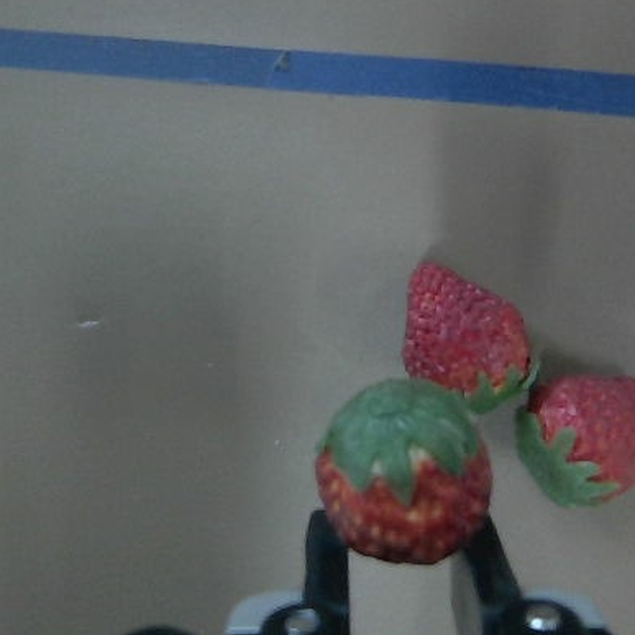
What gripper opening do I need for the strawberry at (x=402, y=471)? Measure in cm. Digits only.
2.9
